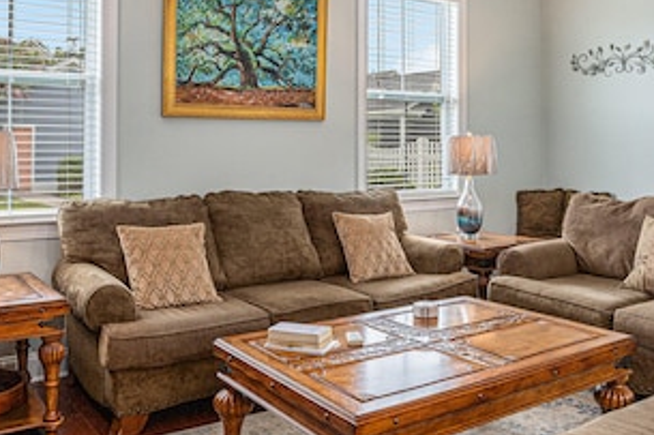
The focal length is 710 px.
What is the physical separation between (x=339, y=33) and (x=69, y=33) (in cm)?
177

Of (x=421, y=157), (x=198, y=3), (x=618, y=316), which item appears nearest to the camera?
(x=618, y=316)

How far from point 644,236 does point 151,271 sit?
2571 mm

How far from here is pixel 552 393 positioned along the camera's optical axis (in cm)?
250

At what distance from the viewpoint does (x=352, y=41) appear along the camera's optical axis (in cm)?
476

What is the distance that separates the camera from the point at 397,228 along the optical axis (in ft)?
14.5

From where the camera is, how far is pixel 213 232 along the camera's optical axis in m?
3.90

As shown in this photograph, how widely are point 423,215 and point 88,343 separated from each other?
2.75 metres

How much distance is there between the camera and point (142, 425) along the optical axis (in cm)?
305

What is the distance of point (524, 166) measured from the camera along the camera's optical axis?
5.80 meters

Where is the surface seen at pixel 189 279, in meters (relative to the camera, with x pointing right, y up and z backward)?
(-0.65, -0.29, -3.45)

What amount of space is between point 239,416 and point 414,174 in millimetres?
2929

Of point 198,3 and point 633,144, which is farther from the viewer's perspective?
point 633,144

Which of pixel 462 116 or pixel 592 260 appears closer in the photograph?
pixel 592 260

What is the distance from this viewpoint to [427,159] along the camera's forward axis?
5310 millimetres

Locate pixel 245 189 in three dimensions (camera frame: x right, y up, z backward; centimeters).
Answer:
(-50, 18, -440)

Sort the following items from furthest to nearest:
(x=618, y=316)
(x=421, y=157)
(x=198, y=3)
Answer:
(x=421, y=157)
(x=198, y=3)
(x=618, y=316)

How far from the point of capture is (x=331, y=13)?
15.2 feet

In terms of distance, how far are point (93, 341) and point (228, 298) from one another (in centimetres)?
67

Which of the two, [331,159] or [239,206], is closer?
[239,206]

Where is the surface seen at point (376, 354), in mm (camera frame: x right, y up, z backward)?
(174, -473, -2558)

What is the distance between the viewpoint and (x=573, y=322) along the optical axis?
10.7 ft

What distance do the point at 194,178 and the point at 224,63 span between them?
71cm
